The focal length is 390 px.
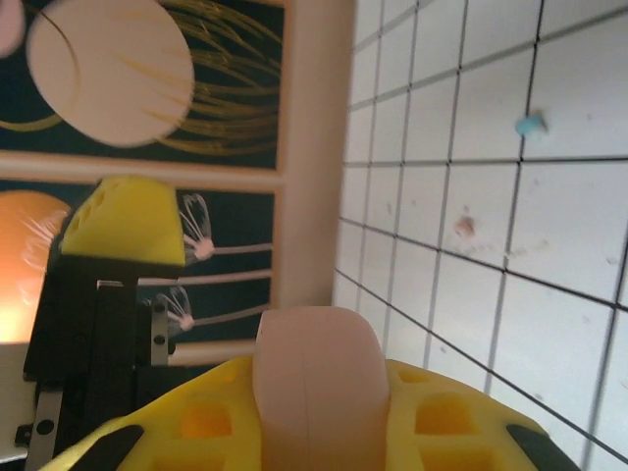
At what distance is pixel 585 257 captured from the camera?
0.938ft

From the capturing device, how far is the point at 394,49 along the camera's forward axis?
551mm

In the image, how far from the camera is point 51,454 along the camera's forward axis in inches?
6.14

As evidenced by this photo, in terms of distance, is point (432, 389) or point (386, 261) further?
point (386, 261)

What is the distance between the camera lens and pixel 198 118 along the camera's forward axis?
0.711 metres

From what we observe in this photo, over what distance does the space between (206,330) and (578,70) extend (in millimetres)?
704

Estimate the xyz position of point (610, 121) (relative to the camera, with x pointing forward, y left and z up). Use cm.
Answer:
(27.0, -20.9, 8.3)

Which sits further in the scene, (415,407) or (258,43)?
(258,43)

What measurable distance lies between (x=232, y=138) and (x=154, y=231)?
22.81 inches

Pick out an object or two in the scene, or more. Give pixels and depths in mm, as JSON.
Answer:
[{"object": "pink charging case", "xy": [314, 377], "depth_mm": 68}, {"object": "light blue earbud", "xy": [530, 125], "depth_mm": 326}]

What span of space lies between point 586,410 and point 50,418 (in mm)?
339

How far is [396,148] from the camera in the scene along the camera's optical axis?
545 mm

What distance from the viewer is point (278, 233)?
0.784 meters

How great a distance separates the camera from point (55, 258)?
0.189 m

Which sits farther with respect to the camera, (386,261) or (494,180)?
(386,261)

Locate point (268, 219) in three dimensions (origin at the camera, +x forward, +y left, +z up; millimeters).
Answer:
(775, 90, 40)

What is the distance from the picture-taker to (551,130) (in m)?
0.313

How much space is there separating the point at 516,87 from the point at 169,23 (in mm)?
595
